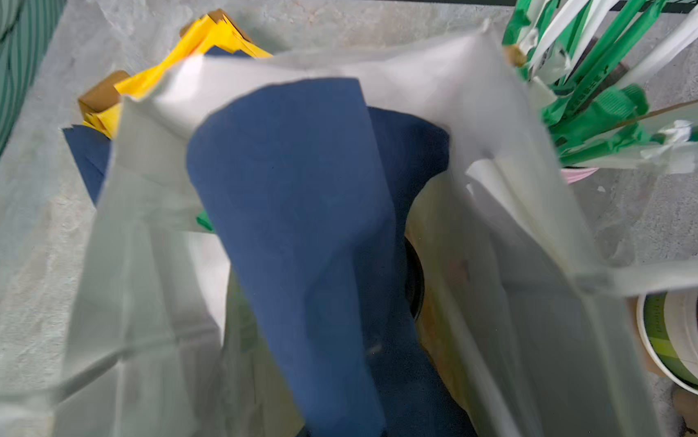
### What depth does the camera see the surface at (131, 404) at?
74 millimeters

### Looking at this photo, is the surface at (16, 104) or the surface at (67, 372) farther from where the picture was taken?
the surface at (16, 104)

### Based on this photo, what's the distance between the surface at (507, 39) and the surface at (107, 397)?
227 millimeters

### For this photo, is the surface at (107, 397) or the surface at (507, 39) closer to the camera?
the surface at (107, 397)

